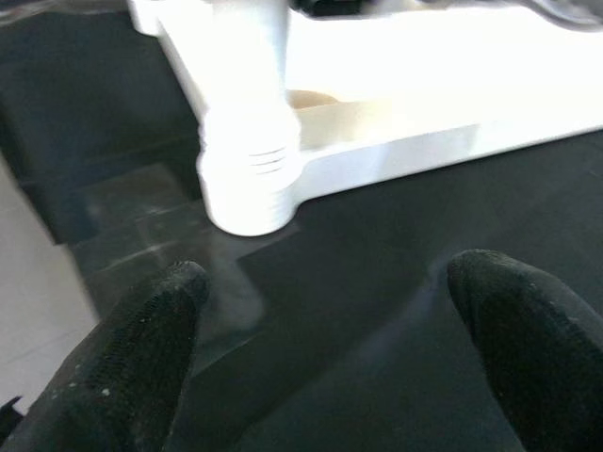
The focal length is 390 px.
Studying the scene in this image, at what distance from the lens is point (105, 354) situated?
6.3 centimetres

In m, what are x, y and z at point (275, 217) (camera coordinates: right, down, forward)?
(-0.017, -0.006, 0.237)

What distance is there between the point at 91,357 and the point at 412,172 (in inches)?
10.43

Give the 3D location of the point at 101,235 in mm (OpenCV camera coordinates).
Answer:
(-124, 6, 236)

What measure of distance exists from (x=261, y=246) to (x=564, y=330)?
0.185 meters

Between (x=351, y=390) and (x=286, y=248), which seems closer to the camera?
(x=351, y=390)

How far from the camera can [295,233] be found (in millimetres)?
244

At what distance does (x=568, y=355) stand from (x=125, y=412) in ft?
0.237

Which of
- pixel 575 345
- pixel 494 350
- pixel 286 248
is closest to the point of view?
pixel 575 345

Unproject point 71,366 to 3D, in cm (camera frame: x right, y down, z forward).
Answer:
(-3.8, 2.3, 6.2)

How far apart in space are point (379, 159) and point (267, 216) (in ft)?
0.302

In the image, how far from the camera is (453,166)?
1.009ft

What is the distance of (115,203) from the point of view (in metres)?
0.253

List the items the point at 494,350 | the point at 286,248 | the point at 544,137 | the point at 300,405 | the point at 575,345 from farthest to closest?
the point at 544,137
the point at 286,248
the point at 300,405
the point at 494,350
the point at 575,345

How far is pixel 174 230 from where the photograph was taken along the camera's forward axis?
0.786 feet

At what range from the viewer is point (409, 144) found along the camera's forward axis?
0.272 m

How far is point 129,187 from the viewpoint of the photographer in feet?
0.862

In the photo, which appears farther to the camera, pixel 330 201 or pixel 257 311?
pixel 330 201

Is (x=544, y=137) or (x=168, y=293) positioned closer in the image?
(x=168, y=293)

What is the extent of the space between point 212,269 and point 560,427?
184mm

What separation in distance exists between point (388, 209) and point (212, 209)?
4.66 inches

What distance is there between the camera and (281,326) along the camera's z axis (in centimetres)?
20.0

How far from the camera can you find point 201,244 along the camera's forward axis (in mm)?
234
